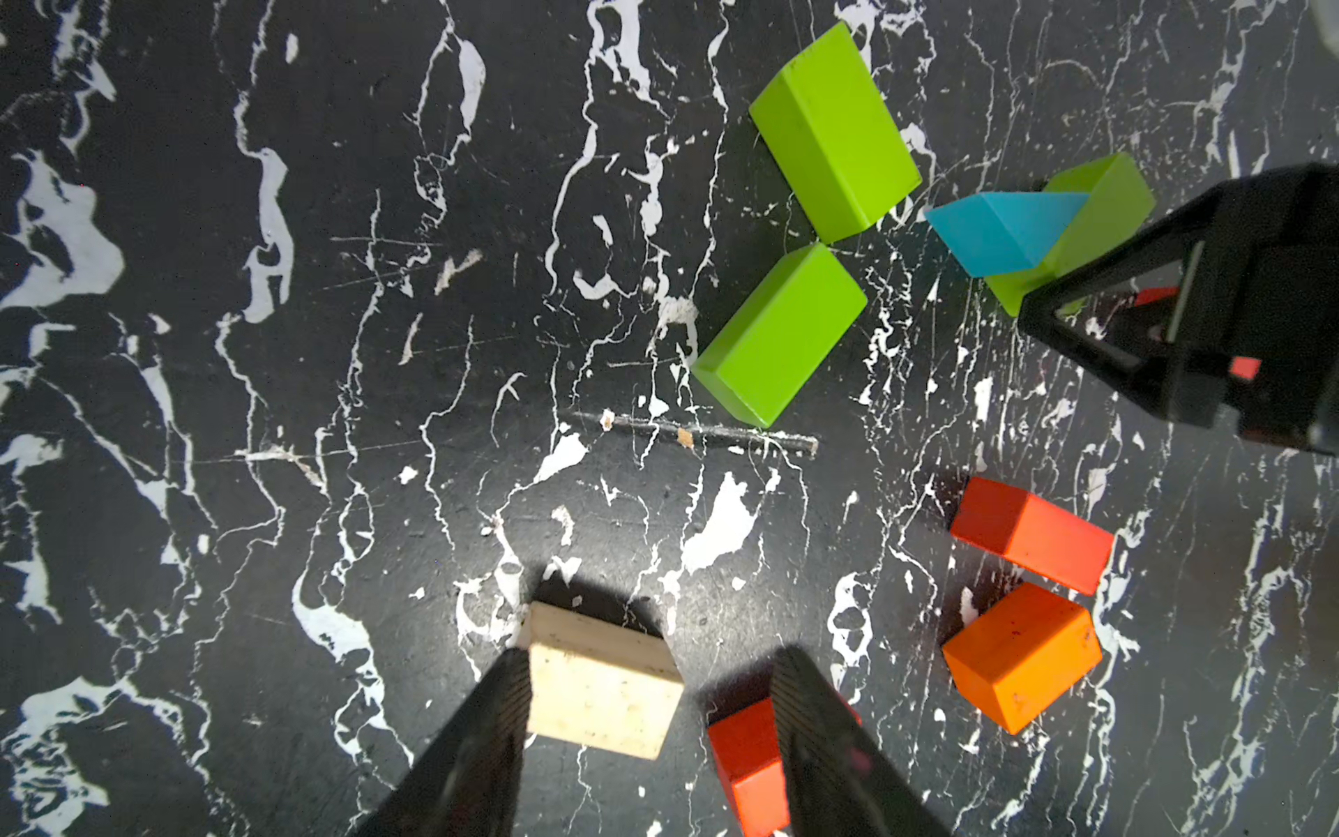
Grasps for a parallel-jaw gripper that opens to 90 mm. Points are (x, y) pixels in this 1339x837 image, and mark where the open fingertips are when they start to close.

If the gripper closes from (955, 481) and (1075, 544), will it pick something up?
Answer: Yes

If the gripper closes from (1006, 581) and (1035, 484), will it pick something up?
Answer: Yes

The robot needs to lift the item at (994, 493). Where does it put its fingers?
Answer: [[992, 580], [1033, 477]]

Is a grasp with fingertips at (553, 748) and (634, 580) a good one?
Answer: Yes

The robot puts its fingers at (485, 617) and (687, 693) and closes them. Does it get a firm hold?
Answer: Yes

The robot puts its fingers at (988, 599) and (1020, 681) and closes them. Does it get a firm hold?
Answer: Yes

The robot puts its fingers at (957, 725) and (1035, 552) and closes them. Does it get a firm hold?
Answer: No

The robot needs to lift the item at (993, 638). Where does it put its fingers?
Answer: [[946, 710], [1063, 593]]

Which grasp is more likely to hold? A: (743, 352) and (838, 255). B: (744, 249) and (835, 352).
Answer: B

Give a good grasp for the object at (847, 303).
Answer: [[750, 444], [786, 229]]

